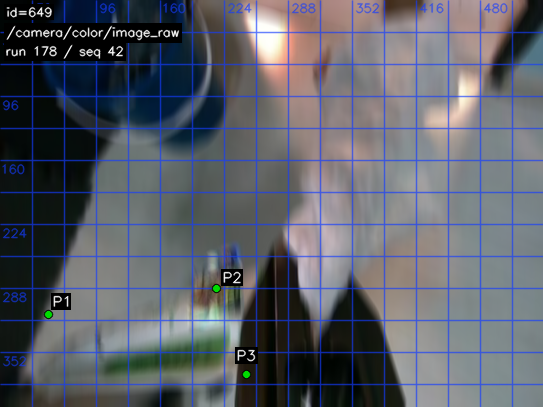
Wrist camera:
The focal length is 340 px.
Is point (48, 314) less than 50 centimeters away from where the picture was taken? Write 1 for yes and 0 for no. 0
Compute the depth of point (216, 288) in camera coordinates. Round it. approx. 13 centimeters
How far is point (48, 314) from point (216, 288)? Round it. approx. 88 centimeters
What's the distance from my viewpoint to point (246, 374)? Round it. approx. 6 centimeters
